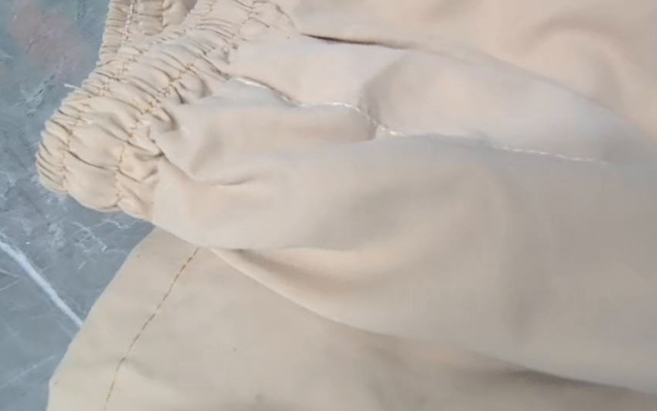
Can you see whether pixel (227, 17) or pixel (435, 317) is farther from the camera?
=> pixel (227, 17)
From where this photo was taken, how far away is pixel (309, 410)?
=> 130 mm
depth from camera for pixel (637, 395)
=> 119 mm
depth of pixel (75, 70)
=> 337 mm
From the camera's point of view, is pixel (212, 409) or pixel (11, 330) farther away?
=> pixel (11, 330)
